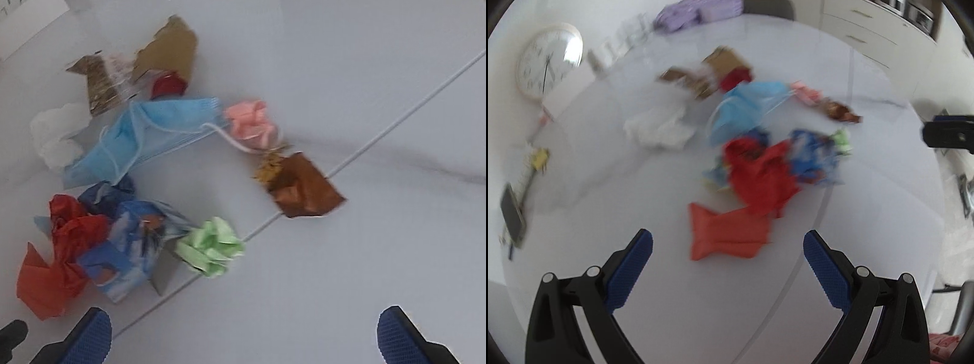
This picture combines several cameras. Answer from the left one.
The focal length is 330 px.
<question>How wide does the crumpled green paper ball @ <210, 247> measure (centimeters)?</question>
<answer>3.9 cm wide.</answer>
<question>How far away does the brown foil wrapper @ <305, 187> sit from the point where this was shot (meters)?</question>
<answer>0.230 m from the camera.</answer>
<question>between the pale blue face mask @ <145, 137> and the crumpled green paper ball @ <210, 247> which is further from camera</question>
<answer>The farther one is the pale blue face mask.</answer>
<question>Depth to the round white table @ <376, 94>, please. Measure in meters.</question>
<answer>Roughly 0.270 m from the viewpoint.</answer>
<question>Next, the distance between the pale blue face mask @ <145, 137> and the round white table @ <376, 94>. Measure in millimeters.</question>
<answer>approx 214 mm</answer>
